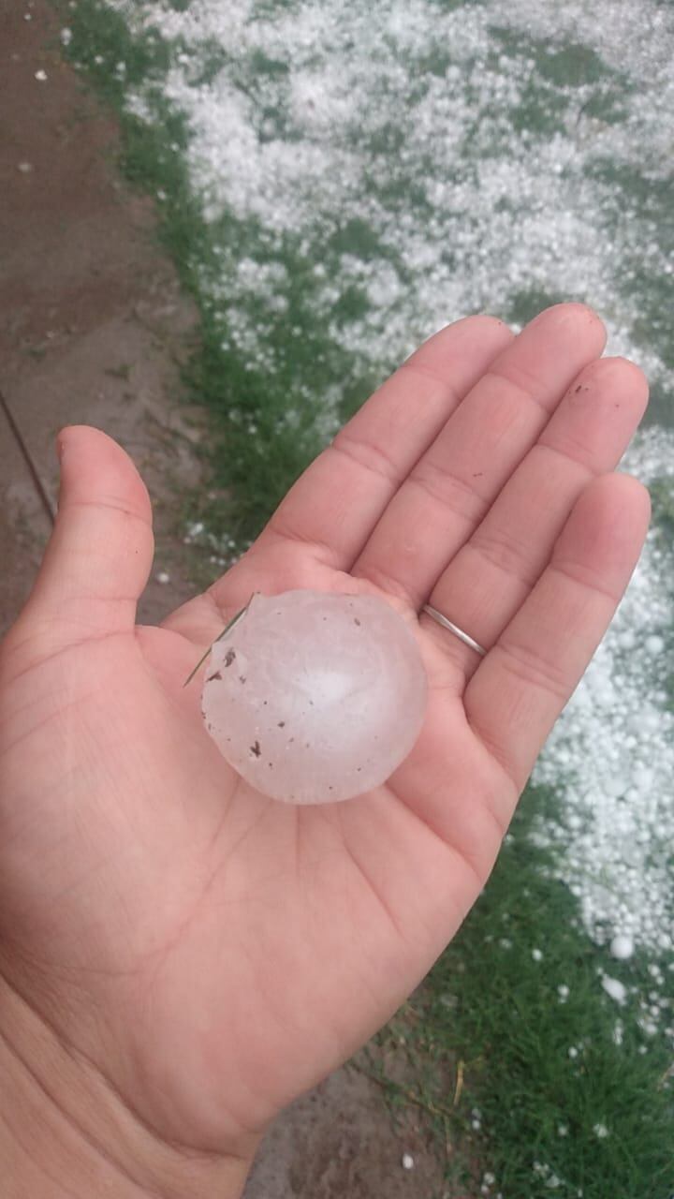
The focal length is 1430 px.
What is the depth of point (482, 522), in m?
0.354
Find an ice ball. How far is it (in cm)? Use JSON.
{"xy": [315, 696], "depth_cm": 30.7}
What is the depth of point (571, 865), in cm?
39.9
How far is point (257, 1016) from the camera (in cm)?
29.2
